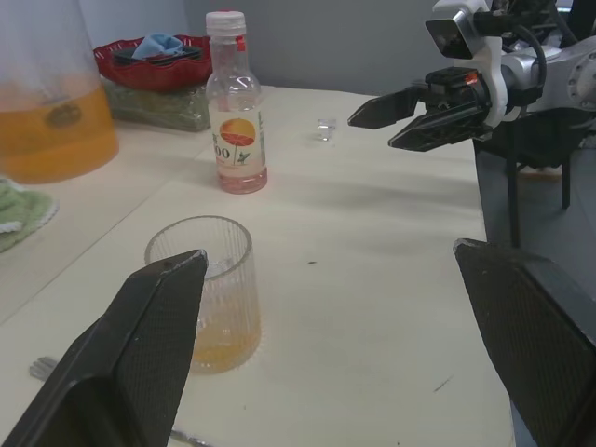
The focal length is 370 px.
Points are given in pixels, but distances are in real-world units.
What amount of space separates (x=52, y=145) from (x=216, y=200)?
0.22m

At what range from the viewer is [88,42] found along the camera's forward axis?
0.47m

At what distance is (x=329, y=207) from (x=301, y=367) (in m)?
0.20

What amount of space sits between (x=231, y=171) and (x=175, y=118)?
21.8 cm

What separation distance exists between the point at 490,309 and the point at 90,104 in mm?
531

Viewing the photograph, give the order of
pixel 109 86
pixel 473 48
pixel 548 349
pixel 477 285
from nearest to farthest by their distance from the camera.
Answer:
pixel 548 349 < pixel 477 285 < pixel 473 48 < pixel 109 86

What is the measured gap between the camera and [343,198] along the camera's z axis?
43.8cm

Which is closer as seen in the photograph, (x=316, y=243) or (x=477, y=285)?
(x=477, y=285)

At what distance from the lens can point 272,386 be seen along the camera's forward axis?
25.5cm

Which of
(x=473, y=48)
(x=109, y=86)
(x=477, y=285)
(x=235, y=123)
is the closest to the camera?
(x=477, y=285)

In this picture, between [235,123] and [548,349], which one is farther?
[235,123]

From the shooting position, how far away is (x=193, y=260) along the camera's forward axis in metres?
0.09

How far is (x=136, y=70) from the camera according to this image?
0.54 metres

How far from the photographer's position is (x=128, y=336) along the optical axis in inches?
2.40

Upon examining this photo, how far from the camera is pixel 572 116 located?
1.172ft

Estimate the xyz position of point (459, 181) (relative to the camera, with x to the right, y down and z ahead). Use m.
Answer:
(0.206, -0.053, 0.465)

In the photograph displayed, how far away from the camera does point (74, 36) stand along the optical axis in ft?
1.45

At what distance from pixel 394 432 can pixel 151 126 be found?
1.885 feet

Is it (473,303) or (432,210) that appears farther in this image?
(432,210)

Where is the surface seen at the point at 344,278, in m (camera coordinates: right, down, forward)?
(0.043, 0.051, 0.335)

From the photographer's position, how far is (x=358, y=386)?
0.25m

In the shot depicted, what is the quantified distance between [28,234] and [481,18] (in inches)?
18.84

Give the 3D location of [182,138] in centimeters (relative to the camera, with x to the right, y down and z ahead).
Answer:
(-17.9, -13.2, 57.7)
